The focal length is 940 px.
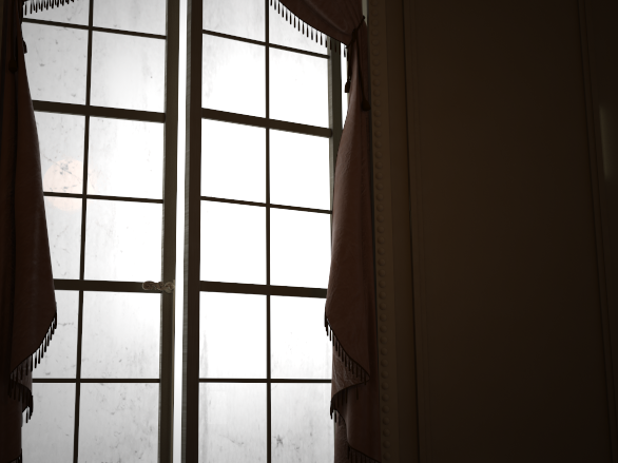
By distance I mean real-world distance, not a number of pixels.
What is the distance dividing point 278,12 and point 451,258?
3.58ft

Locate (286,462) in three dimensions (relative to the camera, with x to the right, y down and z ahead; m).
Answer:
(-0.08, 0.81, 3.29)

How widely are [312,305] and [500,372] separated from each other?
2.31ft

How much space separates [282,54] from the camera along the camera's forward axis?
355 centimetres

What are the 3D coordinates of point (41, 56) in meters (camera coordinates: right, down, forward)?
(-0.94, -0.62, 3.24)

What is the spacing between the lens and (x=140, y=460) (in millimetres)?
3148

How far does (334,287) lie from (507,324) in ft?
2.09

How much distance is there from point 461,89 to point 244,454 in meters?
1.53

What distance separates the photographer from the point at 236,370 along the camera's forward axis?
324 cm

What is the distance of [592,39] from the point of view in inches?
137

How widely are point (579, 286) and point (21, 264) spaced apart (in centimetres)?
191

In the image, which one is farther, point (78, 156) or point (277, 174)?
point (277, 174)

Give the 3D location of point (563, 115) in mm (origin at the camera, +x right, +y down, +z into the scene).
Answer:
(930, -425, 3463)

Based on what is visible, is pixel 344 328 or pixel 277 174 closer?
pixel 344 328

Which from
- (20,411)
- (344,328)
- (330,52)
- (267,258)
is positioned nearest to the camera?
(20,411)

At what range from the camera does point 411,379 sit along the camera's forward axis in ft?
10.7

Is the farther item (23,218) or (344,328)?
(344,328)

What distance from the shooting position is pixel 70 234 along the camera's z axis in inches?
125

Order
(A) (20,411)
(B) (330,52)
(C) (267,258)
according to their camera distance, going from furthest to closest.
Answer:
(B) (330,52) > (C) (267,258) > (A) (20,411)

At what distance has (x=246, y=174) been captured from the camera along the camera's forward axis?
11.1 feet

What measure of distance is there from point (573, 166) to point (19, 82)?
1.95 metres

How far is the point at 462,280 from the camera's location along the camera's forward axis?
334 cm

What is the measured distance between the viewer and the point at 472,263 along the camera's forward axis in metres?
3.36
